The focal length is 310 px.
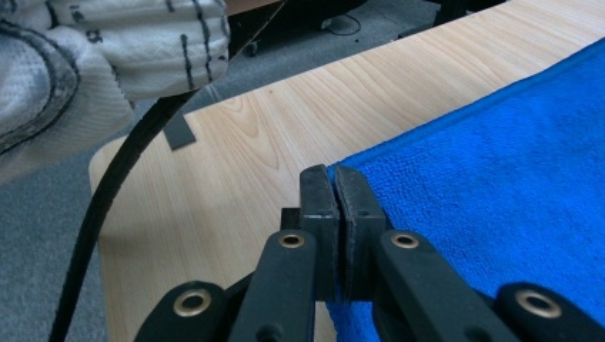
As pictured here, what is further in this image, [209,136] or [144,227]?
[209,136]

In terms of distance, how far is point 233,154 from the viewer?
9.61 inches

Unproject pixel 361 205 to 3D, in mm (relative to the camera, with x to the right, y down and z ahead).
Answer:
(16, 9, 81)

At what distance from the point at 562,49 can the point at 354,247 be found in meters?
0.372

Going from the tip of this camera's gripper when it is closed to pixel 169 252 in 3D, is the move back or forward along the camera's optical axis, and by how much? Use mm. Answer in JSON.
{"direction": "forward", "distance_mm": 81}

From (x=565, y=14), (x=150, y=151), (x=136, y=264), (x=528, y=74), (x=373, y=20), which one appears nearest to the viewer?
(x=136, y=264)

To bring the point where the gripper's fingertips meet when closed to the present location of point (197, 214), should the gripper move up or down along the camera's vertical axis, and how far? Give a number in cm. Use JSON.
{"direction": "down", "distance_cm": 2.3}

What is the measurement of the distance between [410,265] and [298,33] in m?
1.700

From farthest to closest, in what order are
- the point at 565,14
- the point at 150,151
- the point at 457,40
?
1. the point at 565,14
2. the point at 457,40
3. the point at 150,151

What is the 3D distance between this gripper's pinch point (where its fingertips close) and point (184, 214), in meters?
0.135

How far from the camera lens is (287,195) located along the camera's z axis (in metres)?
0.216

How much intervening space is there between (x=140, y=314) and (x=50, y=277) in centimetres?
91.8

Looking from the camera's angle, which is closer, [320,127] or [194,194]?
[194,194]

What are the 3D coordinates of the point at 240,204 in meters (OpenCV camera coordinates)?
(-0.042, 0.023, 0.214)

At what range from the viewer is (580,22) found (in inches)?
13.47

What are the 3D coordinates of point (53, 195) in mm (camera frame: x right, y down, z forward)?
(-819, 84, 1015)

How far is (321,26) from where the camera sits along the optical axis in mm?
1614

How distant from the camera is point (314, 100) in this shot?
0.281 metres

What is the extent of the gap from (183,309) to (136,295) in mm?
153

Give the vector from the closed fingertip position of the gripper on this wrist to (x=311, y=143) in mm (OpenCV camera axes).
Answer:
(-1, -28, 135)

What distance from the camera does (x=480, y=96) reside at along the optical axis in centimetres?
27.2

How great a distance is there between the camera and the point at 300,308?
0.168ft

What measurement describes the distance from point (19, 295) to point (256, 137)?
0.963 meters

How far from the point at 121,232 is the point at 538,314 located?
0.729 ft

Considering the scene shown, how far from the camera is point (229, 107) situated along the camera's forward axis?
282mm

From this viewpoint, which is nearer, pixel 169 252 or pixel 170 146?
pixel 169 252

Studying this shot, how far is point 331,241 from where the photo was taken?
0.077 meters
